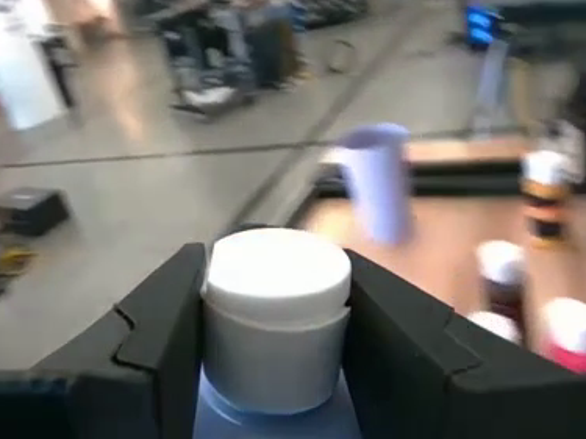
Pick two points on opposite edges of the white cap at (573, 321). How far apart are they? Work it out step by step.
Real size ≈ 3.3 cm
Opposite edges: (571, 353), (576, 300)
Apparent size = sqrt((576 - 571)^2 + (353 - 300)^2) = 53 px
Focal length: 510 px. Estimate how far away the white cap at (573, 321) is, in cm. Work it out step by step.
Depth = focal length * real size / apparent size = 510 * 3.3 / 53 = 31.8 cm
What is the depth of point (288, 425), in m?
0.08
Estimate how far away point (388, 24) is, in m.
5.13
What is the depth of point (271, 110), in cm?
417.3
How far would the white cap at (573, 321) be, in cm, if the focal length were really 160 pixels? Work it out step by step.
Depth = focal length * real size / apparent size = 160 * 3.3 / 53 = 10.0 cm
